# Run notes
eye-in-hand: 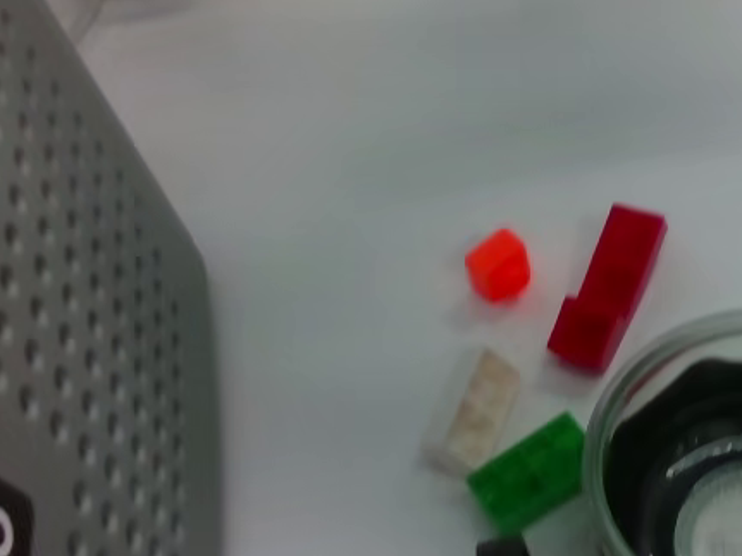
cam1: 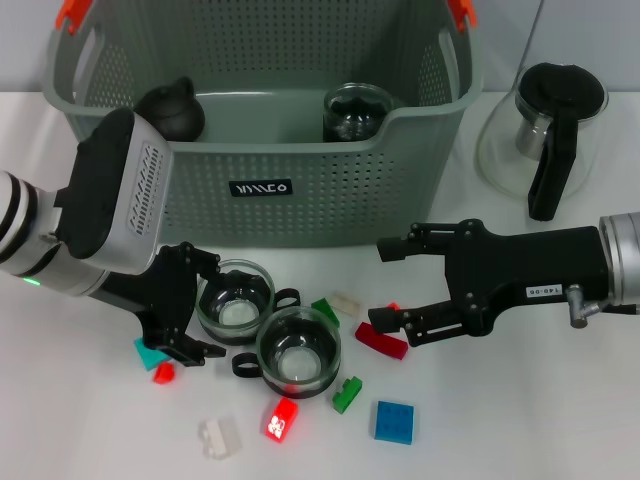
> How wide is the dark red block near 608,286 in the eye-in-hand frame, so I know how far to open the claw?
approx. 1.7cm
